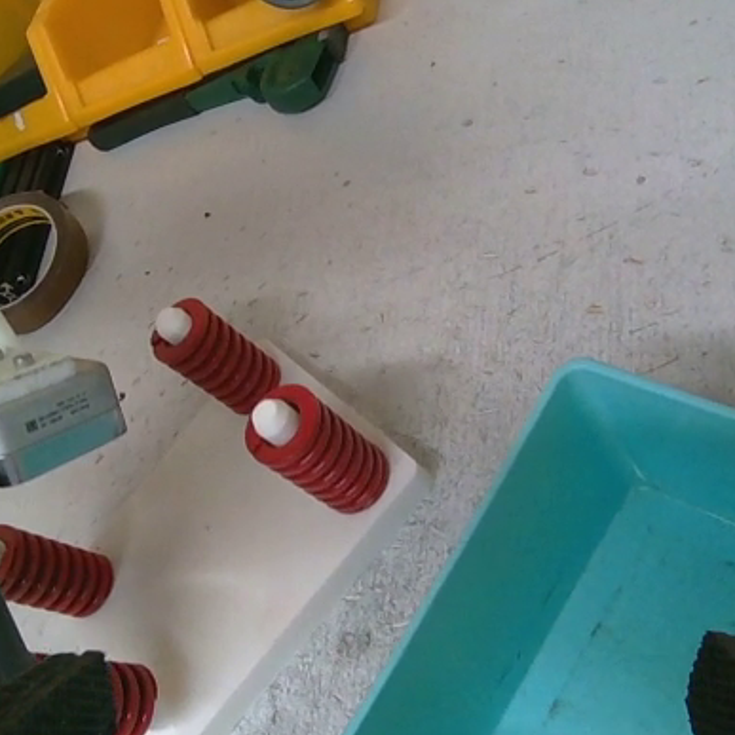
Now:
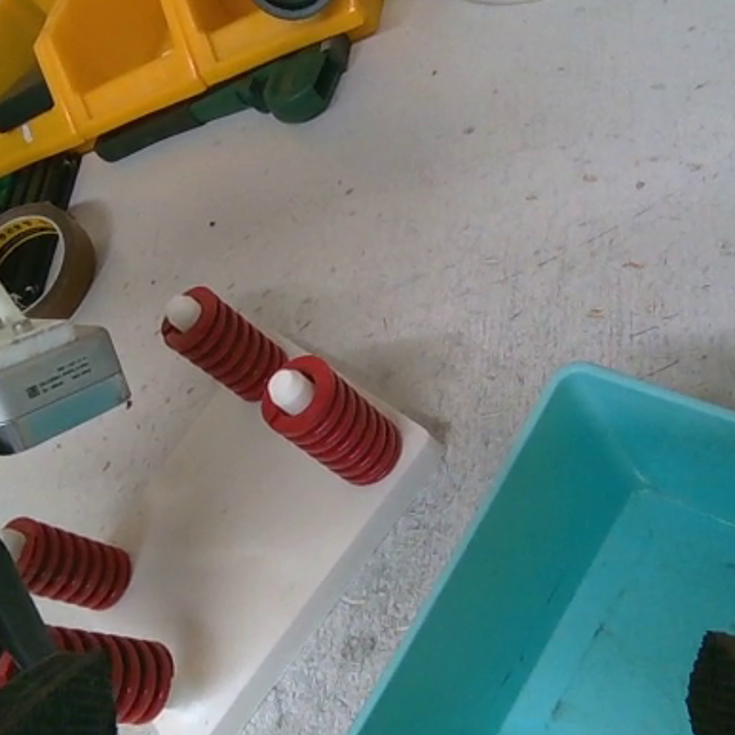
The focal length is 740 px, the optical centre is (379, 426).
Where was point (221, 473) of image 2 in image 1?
[215, 467]
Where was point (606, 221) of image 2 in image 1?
[606, 216]
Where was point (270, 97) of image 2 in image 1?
[266, 87]
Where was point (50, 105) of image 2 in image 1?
[43, 92]
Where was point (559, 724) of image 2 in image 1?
[556, 722]
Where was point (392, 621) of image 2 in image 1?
[388, 618]
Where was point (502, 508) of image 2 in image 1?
[502, 505]
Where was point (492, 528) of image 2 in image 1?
[492, 526]
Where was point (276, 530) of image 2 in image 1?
[271, 525]
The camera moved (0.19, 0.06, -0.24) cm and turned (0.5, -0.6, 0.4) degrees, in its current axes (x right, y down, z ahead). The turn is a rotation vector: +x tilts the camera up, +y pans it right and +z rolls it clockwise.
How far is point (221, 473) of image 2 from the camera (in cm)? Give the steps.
In image 1: (215, 467)
Lens distortion: small
Corrected for the turn = (215, 467) rotated by (-0.5, 0.6, -0.4) degrees = (223, 474)
Disparity in x = 223 - 221 = 2 px, too small to triangulate
Depth ≈ 33.5 cm
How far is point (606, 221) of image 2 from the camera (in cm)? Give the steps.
In image 1: (606, 216)
Lens distortion: small
Corrected for the turn = (606, 216) rotated by (-0.5, 0.6, -0.4) degrees = (612, 221)
Disparity in x = 612 - 606 = 6 px, too small to triangulate
Depth ≈ 30.3 cm
